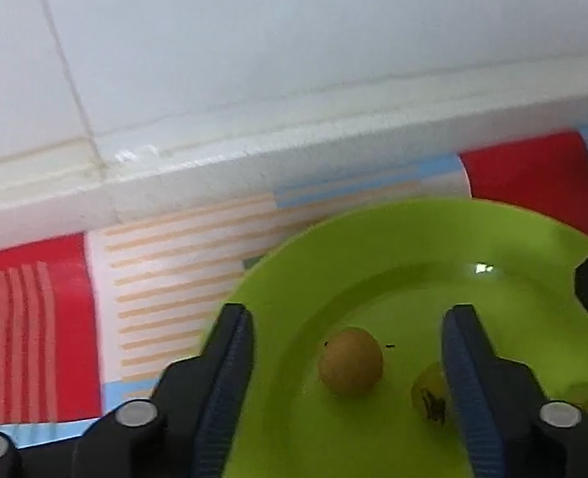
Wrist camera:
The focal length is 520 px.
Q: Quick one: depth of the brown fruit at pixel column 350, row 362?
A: Around 19.3 cm.
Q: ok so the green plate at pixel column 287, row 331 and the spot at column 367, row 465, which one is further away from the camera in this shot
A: I think the green plate at pixel column 287, row 331.
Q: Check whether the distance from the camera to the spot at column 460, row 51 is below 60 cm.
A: yes
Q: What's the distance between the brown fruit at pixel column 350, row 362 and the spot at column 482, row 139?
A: About 15.4 cm apart.
